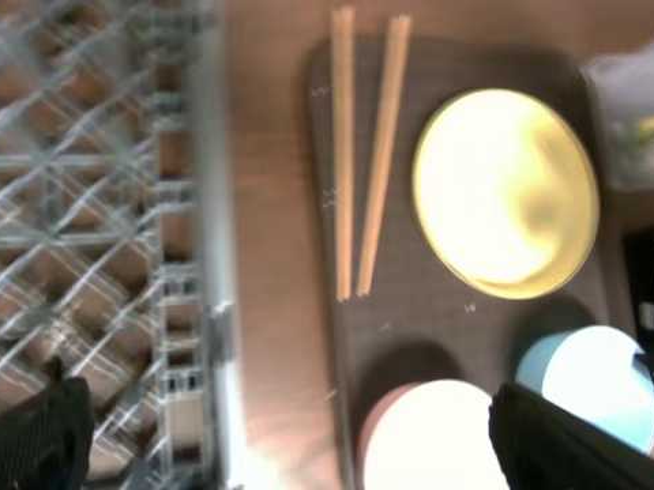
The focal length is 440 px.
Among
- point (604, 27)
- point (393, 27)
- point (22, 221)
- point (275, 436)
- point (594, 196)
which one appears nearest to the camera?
point (22, 221)

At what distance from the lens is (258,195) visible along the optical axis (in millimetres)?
346

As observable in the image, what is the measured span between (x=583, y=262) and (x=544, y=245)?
0.052m

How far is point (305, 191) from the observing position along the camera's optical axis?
0.358 m

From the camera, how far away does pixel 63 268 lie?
291mm

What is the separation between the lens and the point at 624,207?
47.0 cm

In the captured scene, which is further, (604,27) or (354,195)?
(604,27)

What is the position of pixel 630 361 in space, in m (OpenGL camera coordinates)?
(0.260, -0.100, -0.399)

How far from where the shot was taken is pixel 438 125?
391 mm

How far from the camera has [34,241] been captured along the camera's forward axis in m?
0.286

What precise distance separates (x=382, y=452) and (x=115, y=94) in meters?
0.320

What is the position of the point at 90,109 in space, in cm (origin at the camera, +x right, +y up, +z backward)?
(-16.9, 9.7, -30.2)

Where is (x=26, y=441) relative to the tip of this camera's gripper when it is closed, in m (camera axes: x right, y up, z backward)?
(-0.041, 0.001, 0.026)

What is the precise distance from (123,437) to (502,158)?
0.391 m

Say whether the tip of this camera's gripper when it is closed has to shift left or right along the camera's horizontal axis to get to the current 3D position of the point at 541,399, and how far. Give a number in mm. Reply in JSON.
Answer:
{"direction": "right", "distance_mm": 48}

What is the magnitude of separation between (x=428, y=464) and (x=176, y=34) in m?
0.378

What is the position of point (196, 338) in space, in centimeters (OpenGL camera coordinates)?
(-9.5, -6.8, -31.5)

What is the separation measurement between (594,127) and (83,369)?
0.511 m

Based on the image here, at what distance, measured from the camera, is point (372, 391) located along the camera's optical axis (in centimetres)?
36.1

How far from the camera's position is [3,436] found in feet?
0.209

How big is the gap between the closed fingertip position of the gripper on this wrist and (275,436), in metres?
0.265

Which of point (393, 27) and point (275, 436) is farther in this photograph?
point (393, 27)

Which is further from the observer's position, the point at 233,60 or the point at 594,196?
the point at 594,196

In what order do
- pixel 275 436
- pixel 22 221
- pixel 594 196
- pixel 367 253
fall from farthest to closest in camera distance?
pixel 594 196 → pixel 367 253 → pixel 275 436 → pixel 22 221

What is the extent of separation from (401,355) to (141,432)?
0.209 meters

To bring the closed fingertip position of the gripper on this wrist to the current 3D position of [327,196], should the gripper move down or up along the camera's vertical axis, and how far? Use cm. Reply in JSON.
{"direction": "up", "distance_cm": 7.3}

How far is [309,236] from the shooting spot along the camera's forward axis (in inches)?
14.02
